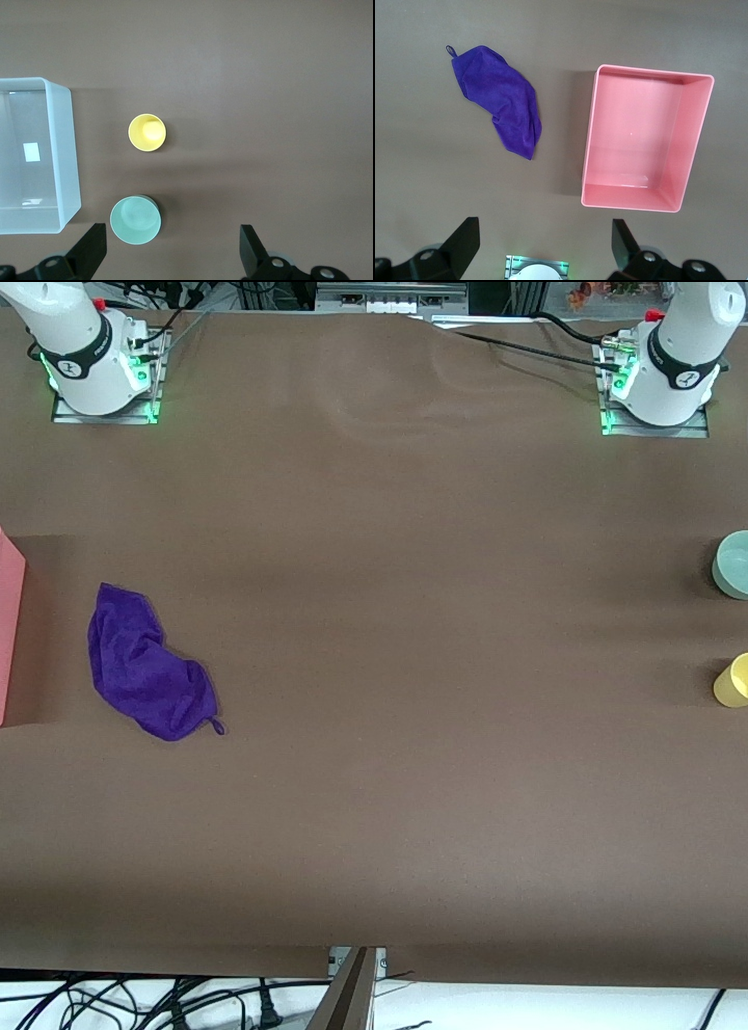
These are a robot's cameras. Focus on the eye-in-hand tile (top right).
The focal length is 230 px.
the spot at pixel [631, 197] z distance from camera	580 mm
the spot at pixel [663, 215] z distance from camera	657 mm
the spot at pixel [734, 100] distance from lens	564 mm
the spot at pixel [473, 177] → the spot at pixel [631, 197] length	428 mm
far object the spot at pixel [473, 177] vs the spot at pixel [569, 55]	the spot at pixel [473, 177]
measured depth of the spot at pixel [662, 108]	569 mm
